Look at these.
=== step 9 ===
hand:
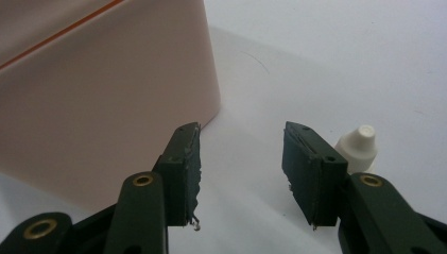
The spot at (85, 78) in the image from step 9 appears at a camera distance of 11 cm.
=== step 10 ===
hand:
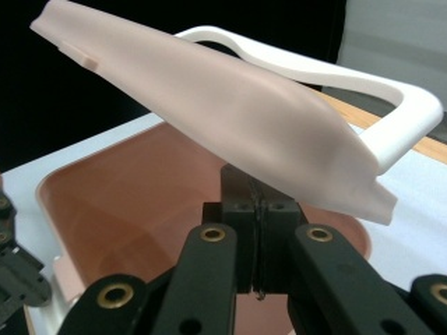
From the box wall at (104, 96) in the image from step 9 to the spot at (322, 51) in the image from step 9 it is 23 cm.
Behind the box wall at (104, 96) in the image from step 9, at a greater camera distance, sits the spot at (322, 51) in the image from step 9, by 13 cm.
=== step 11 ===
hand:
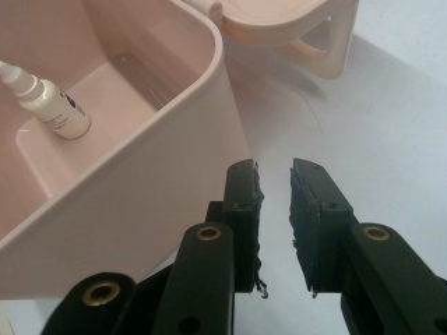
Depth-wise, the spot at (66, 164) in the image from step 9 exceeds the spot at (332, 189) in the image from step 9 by 6 cm.
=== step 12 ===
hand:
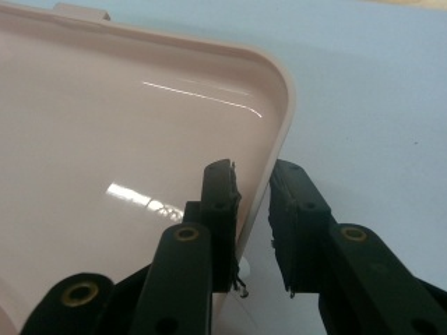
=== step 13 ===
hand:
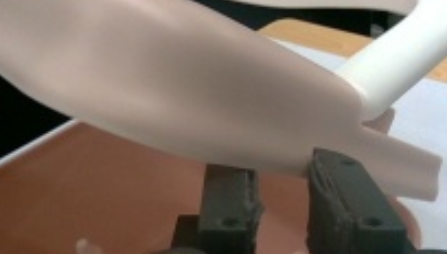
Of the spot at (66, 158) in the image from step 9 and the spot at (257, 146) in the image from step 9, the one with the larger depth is the spot at (257, 146) in the image from step 9.
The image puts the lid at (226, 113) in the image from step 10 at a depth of 8 cm.
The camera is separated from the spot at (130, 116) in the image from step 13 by 9 cm.
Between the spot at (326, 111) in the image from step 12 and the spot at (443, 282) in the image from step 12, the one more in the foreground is the spot at (443, 282) in the image from step 12.
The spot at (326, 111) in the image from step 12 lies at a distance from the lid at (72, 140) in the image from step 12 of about 16 cm.
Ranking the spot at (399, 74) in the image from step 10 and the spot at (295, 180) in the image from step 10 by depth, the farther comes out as the spot at (399, 74) in the image from step 10.
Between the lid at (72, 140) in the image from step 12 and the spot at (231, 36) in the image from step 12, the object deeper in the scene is the spot at (231, 36) in the image from step 12.
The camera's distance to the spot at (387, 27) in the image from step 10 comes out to 152 cm.
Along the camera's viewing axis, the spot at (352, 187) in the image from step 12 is 19 cm out.
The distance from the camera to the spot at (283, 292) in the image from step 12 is 18 cm.
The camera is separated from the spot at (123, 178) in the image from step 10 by 30 cm.
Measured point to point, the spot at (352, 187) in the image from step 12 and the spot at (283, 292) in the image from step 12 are 8 cm apart.
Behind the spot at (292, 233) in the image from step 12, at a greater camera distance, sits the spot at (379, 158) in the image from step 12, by 11 cm.
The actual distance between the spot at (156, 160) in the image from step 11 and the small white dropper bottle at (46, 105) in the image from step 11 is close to 16 cm.
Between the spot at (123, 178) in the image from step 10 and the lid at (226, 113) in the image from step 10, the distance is 24 cm.
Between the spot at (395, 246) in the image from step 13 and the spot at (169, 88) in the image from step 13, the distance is 5 cm.
